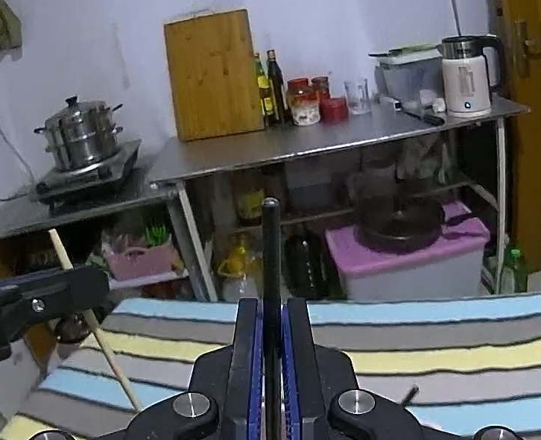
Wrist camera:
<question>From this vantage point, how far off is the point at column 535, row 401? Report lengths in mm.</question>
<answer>Looks like 381 millimeters.</answer>
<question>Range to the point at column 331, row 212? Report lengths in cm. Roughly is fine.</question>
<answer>162 centimeters from the camera.</answer>
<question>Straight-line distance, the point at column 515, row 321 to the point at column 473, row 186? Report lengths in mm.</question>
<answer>It's about 1159 millimeters.</answer>
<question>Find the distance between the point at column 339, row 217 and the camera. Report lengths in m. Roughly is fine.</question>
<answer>The point at column 339, row 217 sits about 1.67 meters away.</answer>
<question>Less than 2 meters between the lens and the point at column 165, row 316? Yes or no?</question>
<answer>Yes</answer>
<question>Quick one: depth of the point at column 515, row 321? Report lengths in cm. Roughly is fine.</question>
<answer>The depth is 51 centimeters.</answer>
